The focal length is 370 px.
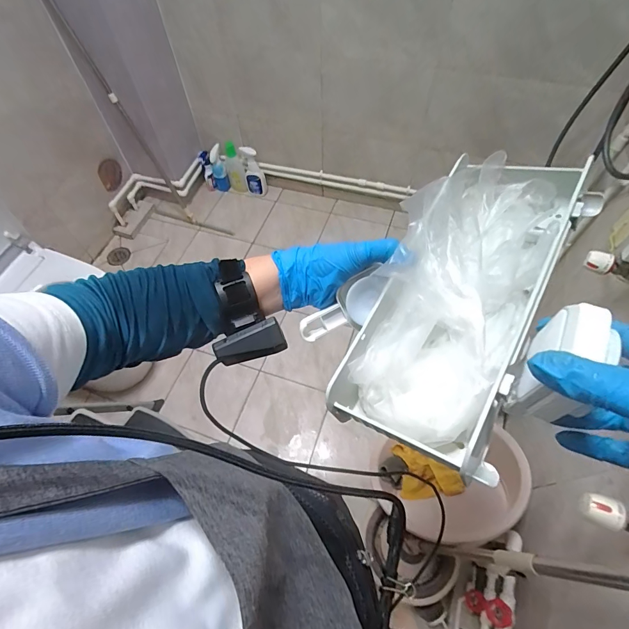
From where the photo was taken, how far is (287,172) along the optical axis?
2.12 meters

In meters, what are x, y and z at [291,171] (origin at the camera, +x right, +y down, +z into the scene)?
(-0.132, -0.805, 2.119)

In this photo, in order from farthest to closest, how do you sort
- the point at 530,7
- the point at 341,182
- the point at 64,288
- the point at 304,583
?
1. the point at 341,182
2. the point at 530,7
3. the point at 64,288
4. the point at 304,583

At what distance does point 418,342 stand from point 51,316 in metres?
0.28

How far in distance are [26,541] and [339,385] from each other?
22.6cm

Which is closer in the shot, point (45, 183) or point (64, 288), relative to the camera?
point (64, 288)

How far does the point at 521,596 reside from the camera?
2.846ft

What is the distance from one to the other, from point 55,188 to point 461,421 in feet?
6.13

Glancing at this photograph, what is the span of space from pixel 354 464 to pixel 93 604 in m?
1.26

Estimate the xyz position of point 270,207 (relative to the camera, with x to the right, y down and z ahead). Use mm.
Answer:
(-265, -640, 2227)

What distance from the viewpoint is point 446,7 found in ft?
4.14

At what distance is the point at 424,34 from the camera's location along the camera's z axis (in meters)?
1.41

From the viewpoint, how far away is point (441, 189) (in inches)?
15.32

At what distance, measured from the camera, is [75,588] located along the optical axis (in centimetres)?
15.0

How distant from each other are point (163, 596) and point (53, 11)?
2.00 metres

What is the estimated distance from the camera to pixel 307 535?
12.09 inches

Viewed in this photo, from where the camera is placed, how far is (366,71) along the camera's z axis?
1.64 metres

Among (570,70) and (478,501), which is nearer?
(478,501)

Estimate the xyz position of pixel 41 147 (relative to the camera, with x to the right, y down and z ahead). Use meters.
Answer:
(-1.086, -0.663, 1.457)

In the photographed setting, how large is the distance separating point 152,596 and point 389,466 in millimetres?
972

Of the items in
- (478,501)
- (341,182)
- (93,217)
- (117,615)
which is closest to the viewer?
(117,615)

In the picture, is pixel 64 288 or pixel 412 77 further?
pixel 412 77

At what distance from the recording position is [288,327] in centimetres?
165.2
